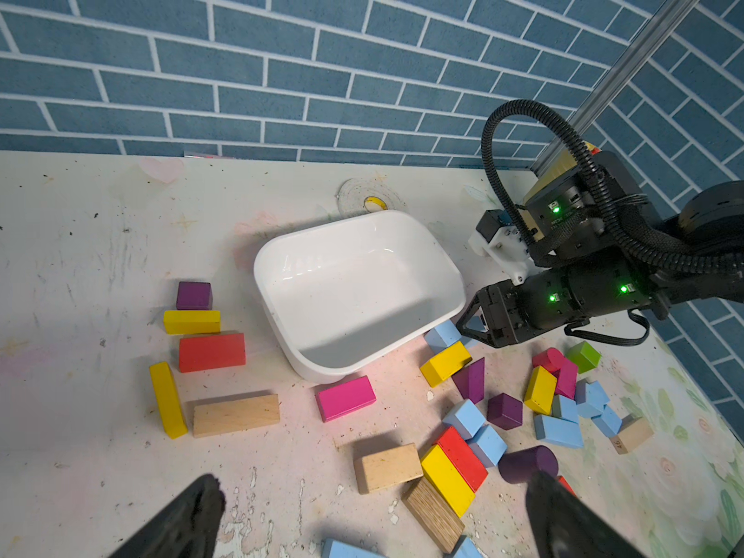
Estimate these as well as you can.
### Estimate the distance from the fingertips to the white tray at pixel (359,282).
34.1 centimetres

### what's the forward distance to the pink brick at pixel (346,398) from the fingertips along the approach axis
18.9 centimetres

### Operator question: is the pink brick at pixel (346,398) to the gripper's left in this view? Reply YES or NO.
YES

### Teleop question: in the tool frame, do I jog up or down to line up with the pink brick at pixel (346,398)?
down

